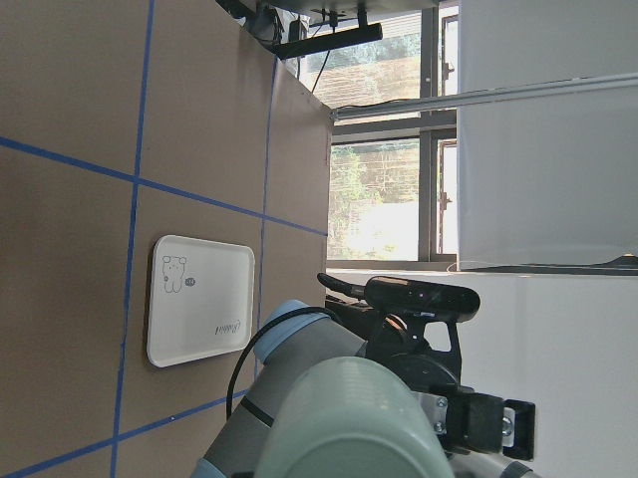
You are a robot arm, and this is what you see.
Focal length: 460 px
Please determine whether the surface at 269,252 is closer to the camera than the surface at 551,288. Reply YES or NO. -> YES
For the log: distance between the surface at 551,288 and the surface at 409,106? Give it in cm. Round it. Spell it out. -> one hundred thirty-nine centimetres
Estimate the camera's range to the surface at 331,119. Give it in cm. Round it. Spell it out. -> one hundred forty-seven centimetres
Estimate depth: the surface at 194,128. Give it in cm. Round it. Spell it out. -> eighty-six centimetres
